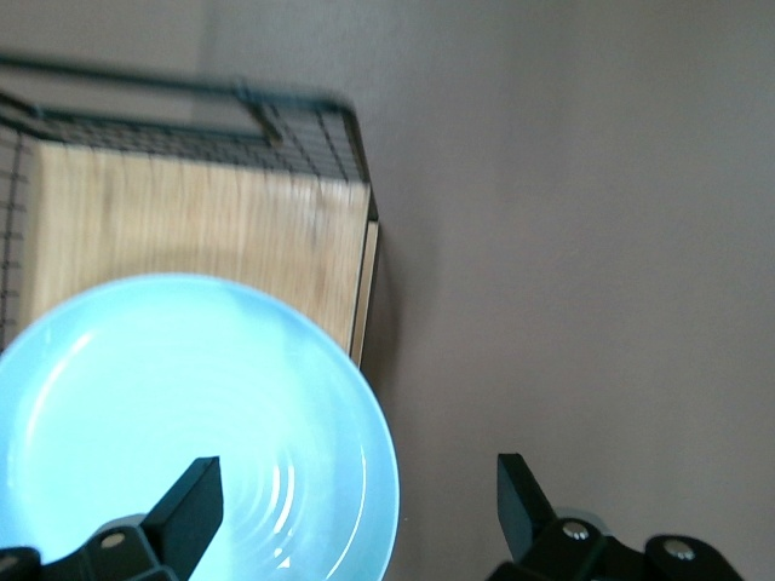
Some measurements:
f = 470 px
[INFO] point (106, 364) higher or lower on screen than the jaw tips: higher
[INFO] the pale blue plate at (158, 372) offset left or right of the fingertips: left: 92 mm
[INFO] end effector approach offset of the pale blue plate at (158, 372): 46 mm
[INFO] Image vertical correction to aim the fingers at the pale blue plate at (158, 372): up
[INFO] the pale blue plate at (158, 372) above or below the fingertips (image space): above
